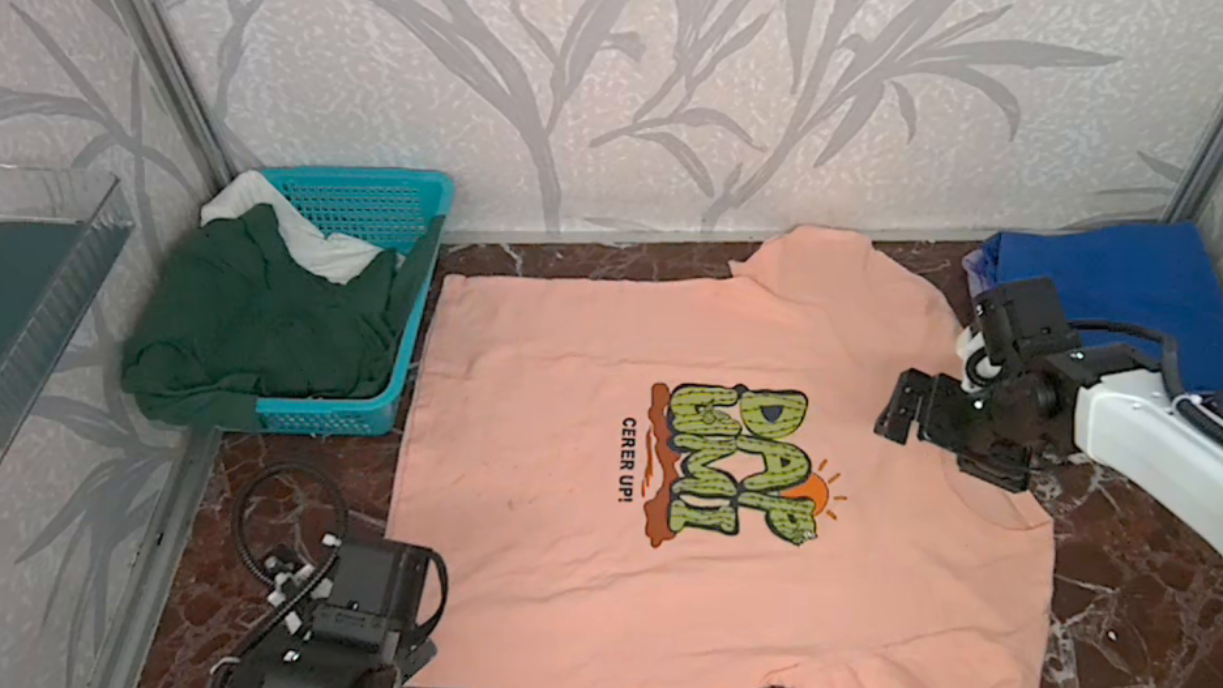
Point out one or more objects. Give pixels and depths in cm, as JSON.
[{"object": "dark green t-shirt", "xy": [223, 321], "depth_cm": 105.8}, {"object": "white t-shirt", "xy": [338, 257], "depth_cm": 121.0}]
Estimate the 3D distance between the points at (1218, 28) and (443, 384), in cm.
95.0
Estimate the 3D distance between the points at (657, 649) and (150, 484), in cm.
59.1
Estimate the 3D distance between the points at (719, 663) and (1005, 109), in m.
0.722
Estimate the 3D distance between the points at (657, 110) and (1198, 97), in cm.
63.8
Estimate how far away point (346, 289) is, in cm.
115.9
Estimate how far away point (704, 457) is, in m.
1.034
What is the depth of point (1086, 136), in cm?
118.0
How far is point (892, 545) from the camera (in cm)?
96.7
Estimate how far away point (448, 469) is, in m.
1.024
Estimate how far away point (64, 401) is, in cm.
91.8
